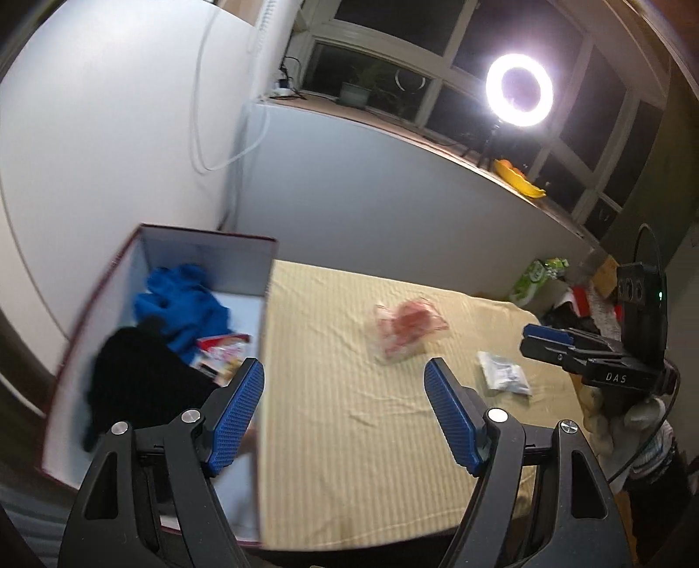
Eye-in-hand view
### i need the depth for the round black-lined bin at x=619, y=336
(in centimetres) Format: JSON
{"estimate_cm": null}

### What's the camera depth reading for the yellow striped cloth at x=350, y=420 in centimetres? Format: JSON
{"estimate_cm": 26.9}

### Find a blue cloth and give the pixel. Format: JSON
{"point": [184, 306]}

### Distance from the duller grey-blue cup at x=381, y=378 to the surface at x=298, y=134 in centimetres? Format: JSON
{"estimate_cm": null}

